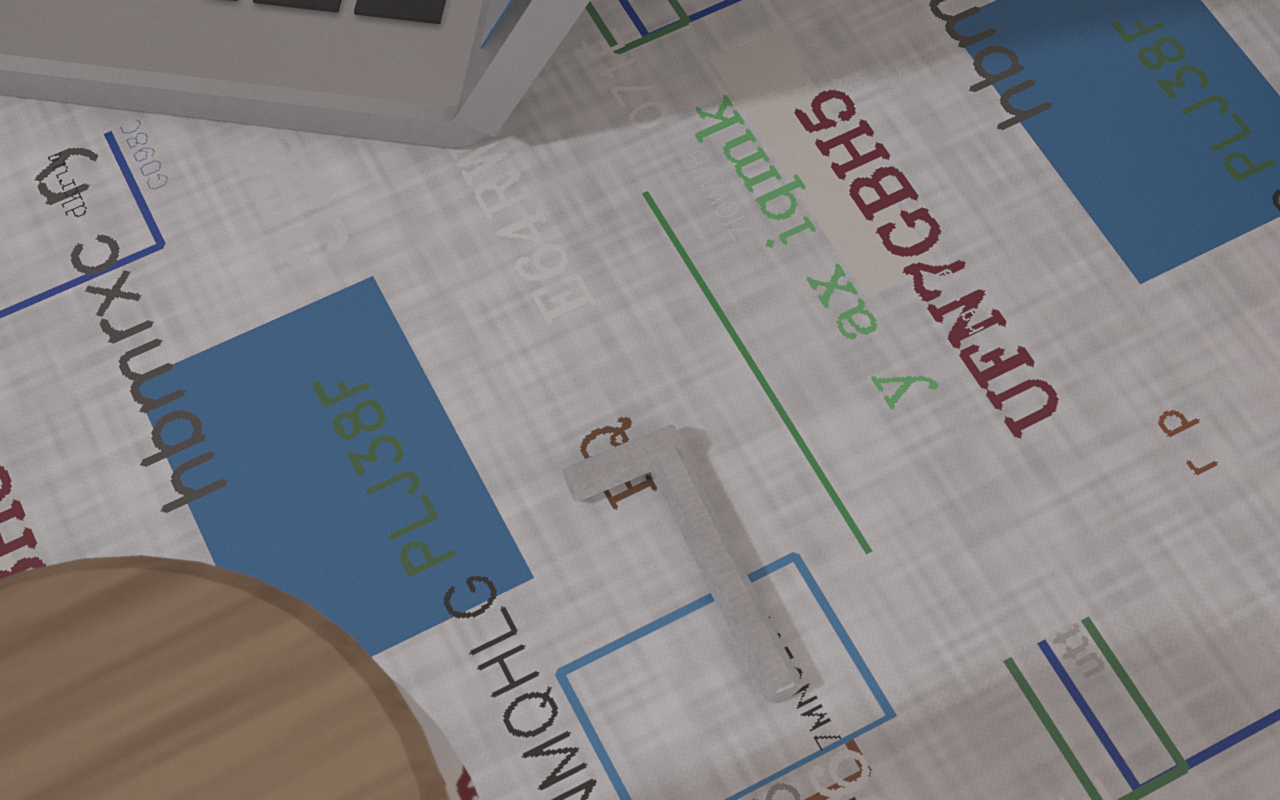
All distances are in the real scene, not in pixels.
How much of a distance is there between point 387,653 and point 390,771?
0.523 ft

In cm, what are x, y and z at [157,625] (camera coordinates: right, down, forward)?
(-4.0, 1.9, 16.3)

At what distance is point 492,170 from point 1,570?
0.362ft

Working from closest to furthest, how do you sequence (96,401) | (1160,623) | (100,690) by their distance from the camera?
(100,690), (1160,623), (96,401)

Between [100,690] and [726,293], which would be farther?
[726,293]

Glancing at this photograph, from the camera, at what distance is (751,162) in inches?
14.05

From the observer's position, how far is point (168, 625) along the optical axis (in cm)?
16.3

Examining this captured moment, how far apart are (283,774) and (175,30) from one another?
0.23 m

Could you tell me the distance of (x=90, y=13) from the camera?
0.36 meters

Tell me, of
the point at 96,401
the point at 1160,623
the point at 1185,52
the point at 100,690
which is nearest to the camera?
the point at 100,690

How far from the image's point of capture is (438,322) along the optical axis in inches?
13.49

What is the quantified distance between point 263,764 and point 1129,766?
7.23 inches

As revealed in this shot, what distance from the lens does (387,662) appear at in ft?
1.03

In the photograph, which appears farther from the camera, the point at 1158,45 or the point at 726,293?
the point at 1158,45

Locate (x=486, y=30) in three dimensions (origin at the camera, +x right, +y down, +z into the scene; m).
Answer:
(-0.027, -0.065, 0.343)

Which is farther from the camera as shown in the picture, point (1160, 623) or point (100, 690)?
point (1160, 623)

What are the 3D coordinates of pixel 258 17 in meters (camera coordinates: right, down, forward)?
(-0.070, -0.070, 0.359)

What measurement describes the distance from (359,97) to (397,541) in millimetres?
82

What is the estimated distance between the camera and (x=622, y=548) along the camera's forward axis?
12.70 inches

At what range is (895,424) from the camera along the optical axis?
332 mm

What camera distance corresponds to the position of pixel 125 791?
15.7 cm

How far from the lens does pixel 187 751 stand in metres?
0.16
